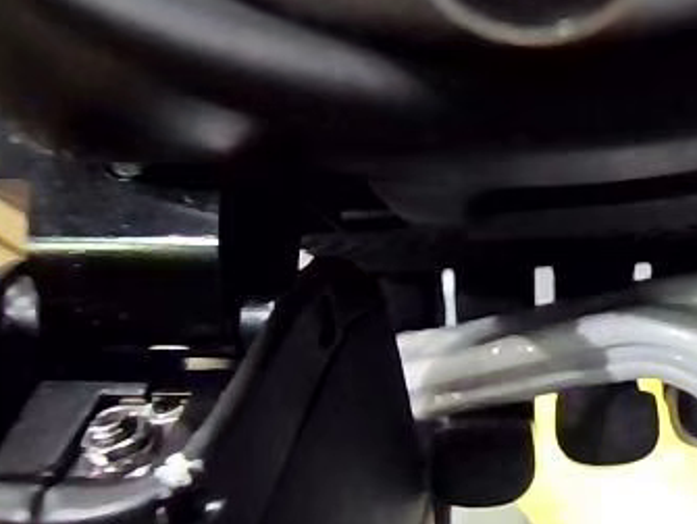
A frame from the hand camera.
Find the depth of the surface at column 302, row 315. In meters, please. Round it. Maybe 0.06 meters.
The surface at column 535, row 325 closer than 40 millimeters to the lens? no
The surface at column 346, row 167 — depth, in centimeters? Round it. The camera is 6 centimeters from the surface at column 346, row 167.
